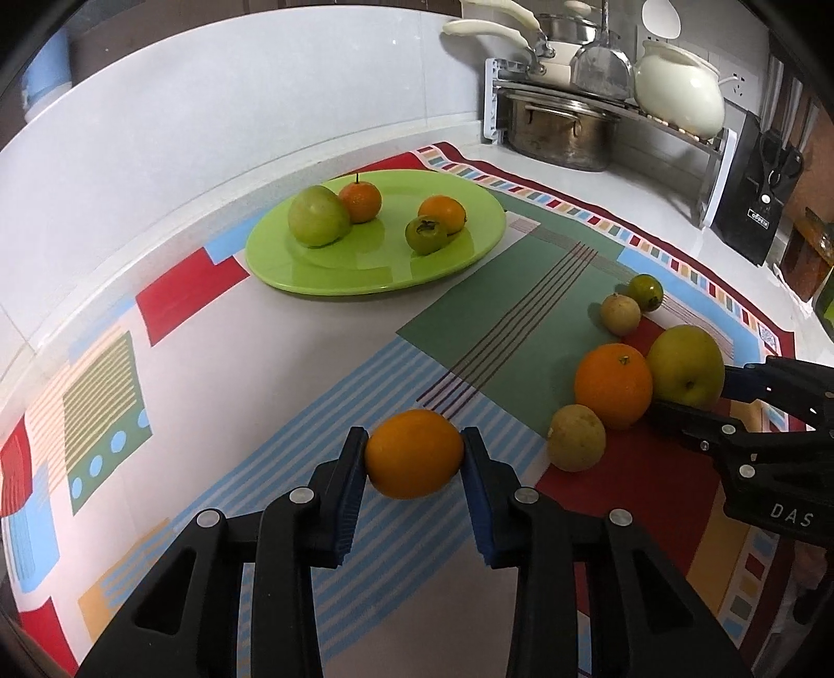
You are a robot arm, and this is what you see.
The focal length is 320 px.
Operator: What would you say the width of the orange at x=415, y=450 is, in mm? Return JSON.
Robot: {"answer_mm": 34}
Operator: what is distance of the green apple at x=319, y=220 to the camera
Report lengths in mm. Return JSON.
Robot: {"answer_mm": 222}
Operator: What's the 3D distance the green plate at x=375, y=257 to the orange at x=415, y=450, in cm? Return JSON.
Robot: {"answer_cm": 16.9}
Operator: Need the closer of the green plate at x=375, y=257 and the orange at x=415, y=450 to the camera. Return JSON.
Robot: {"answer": "orange"}
